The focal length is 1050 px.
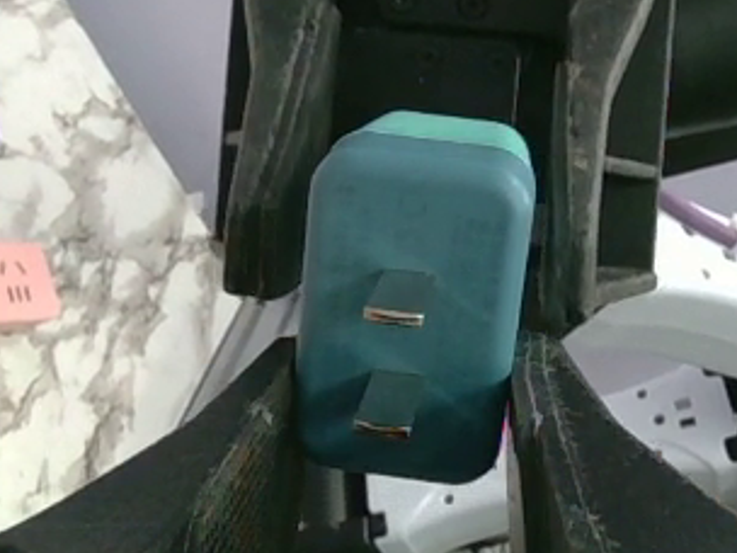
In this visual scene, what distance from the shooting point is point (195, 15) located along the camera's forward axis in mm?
783

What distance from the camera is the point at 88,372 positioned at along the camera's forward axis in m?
0.635

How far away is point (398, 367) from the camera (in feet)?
0.421

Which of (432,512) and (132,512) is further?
(432,512)

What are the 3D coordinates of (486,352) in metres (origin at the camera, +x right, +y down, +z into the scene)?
(0.014, 0.009, 0.126)

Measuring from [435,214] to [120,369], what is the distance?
56.7 cm

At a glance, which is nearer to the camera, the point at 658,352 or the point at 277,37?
the point at 277,37

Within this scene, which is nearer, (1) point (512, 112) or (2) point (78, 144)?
(1) point (512, 112)

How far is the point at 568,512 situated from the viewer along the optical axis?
84 mm

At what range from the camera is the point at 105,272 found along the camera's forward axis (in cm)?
68.2

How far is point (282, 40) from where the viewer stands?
18.5 cm

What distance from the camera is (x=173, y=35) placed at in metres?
0.793

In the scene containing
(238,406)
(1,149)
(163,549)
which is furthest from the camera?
(1,149)

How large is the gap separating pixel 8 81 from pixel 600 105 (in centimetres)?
55.5

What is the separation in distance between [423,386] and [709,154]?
236 mm

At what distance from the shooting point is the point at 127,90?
32.27 inches

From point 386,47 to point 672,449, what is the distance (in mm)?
365

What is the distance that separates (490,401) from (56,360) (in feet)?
1.717

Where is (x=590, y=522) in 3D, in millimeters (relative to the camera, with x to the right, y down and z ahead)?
(17, 19, 81)

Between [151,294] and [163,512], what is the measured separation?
0.644 metres

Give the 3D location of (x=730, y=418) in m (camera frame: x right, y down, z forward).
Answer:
(0.181, 0.071, 0.514)

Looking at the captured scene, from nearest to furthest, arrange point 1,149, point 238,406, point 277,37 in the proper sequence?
point 238,406 < point 277,37 < point 1,149

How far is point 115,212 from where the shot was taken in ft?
2.344
